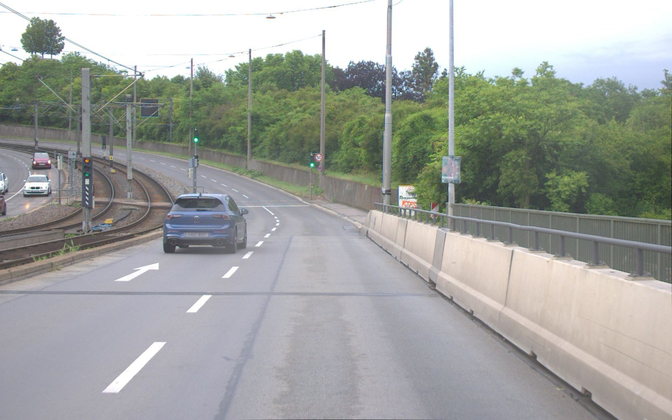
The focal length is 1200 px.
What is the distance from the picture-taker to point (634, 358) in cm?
792

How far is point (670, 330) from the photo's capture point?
7197 millimetres

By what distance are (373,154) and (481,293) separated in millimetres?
60407

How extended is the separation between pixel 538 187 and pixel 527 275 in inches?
1248

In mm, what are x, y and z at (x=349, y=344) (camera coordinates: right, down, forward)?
(158, 1373, 11943)

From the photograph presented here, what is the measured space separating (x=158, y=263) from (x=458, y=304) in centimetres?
936

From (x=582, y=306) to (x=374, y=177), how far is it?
2483 inches

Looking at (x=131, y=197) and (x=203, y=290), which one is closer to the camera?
(x=203, y=290)

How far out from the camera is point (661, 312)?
7459 millimetres

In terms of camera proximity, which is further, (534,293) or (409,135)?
(409,135)

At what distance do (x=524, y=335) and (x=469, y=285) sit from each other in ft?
14.6

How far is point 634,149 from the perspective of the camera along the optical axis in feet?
160

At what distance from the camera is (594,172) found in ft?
140

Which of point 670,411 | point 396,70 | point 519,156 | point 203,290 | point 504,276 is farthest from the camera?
point 396,70

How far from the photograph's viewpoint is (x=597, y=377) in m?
8.67

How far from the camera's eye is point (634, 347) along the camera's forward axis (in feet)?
26.1

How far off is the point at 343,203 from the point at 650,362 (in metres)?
67.7

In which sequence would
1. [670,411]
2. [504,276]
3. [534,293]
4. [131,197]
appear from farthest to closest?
1. [131,197]
2. [504,276]
3. [534,293]
4. [670,411]

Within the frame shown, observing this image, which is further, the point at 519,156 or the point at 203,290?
the point at 519,156

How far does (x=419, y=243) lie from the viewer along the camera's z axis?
24554mm

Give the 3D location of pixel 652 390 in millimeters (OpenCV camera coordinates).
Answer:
(1972, 1137, 7428)

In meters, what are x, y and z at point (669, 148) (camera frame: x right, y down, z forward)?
(13.61, -2.29, 48.62)

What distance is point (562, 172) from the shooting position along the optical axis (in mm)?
42762
